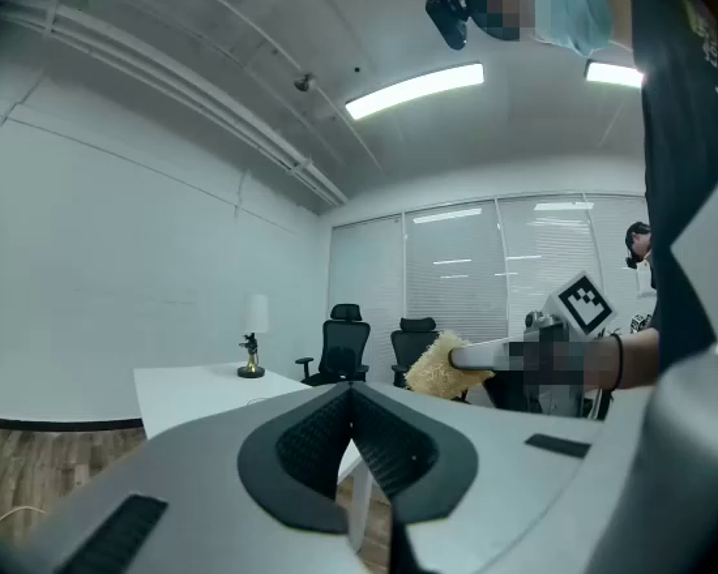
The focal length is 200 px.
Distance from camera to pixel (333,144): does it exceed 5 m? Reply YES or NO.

NO

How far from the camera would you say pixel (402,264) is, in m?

2.39

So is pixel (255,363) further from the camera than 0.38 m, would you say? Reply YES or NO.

YES

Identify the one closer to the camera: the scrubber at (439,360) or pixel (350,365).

scrubber at (439,360)

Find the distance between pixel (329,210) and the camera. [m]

3.05

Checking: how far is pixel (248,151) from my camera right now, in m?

1.93

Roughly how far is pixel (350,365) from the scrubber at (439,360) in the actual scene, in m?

1.85

